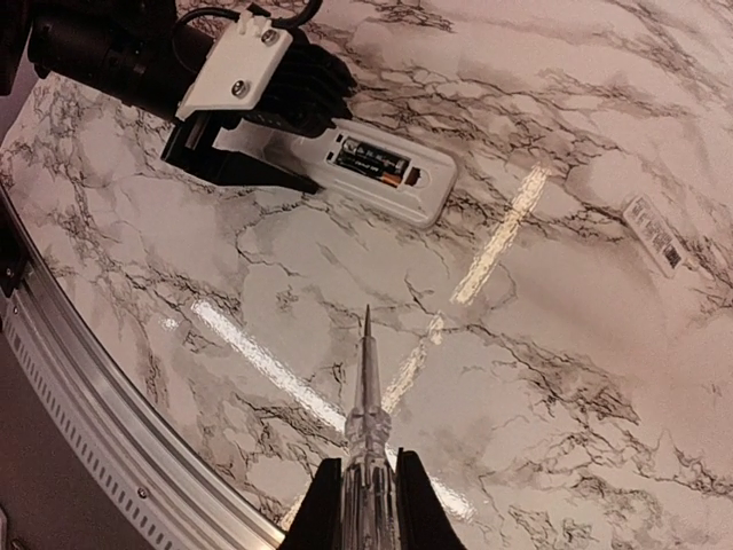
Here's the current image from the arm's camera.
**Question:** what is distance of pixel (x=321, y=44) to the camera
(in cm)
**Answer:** 28.6 cm

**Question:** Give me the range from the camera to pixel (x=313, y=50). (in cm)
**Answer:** 14.1 cm

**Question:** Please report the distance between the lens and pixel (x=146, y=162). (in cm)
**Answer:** 31.6 cm

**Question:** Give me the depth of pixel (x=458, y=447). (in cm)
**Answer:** 22.7 cm

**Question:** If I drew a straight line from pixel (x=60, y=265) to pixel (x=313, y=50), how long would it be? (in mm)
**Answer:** 364 mm

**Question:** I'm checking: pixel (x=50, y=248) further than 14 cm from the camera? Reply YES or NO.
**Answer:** YES

